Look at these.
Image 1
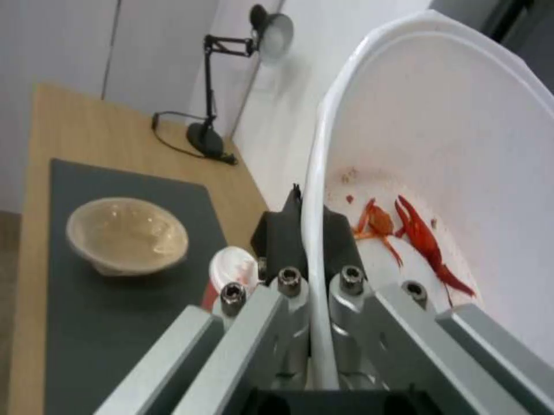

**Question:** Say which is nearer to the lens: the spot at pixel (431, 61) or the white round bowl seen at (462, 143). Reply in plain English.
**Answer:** Between the spot at pixel (431, 61) and the white round bowl seen at (462, 143), the one that comes first in depth is the spot at pixel (431, 61).

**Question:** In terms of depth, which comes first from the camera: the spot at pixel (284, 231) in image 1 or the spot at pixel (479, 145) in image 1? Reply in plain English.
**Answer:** Weighing the spot at pixel (284, 231) in image 1 against the spot at pixel (479, 145) in image 1 for camera distance, the nearer is the spot at pixel (284, 231) in image 1.

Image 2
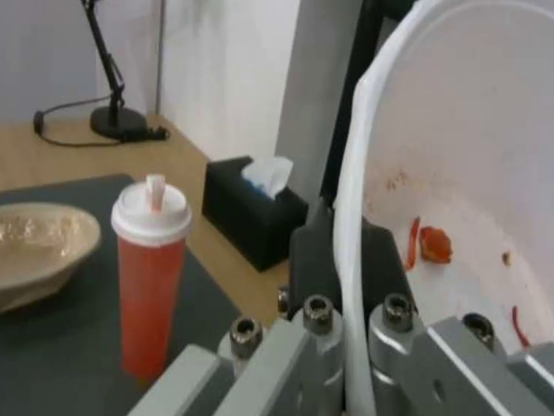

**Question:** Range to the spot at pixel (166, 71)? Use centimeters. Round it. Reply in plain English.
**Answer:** The image puts the spot at pixel (166, 71) at a depth of 116cm.

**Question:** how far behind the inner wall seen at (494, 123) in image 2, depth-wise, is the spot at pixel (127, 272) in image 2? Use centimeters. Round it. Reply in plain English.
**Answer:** The camera's distance to the spot at pixel (127, 272) in image 2 is greater than its distance to the inner wall seen at (494, 123) in image 2 by 24cm.

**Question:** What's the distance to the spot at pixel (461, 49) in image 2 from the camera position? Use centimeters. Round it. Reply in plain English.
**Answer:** Along the camera's viewing axis, the spot at pixel (461, 49) in image 2 is 16cm out.

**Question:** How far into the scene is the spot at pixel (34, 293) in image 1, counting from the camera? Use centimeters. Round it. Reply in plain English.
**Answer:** The z-distance from the camera to the spot at pixel (34, 293) in image 1 is 46cm.

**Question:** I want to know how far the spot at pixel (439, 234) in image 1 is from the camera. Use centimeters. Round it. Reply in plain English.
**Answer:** The depth at the spot at pixel (439, 234) in image 1 is 21cm.

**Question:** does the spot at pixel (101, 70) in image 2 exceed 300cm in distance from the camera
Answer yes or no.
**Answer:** no

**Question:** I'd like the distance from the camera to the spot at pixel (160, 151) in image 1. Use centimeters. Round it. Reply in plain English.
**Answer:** The distance from the camera to the spot at pixel (160, 151) in image 1 is 90cm.

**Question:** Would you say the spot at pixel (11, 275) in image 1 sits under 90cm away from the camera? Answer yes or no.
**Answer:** no

